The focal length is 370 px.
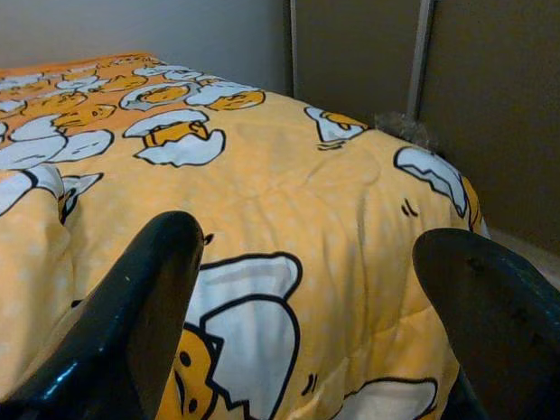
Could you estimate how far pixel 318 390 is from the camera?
361 mm

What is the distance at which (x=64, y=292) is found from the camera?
29.2 cm

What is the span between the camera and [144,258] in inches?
2.91

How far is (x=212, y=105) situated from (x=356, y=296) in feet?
1.54

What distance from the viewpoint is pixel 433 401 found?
437mm

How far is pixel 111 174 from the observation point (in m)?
0.47

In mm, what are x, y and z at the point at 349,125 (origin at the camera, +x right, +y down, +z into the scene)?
(109, -133, 574)

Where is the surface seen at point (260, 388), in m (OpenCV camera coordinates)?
(-0.017, 0.156, 0.320)

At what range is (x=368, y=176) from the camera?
1.479ft

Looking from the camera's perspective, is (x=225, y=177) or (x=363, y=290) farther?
(x=225, y=177)

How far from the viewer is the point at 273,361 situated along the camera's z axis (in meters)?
0.32

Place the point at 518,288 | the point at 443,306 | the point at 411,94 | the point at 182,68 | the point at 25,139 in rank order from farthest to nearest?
the point at 411,94 → the point at 182,68 → the point at 25,139 → the point at 443,306 → the point at 518,288

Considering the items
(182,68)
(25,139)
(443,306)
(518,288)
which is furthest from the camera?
(182,68)

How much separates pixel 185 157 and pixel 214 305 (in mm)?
256

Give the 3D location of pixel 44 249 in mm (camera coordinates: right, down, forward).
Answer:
(-192, 32, 299)

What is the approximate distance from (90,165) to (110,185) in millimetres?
78

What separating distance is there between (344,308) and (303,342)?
0.06m

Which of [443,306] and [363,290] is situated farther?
[363,290]

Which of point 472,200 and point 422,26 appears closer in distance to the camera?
point 472,200

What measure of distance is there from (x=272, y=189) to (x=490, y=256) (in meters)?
0.36

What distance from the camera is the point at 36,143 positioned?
608 millimetres

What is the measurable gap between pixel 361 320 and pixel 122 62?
3.759 feet

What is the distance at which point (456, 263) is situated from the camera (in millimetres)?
84
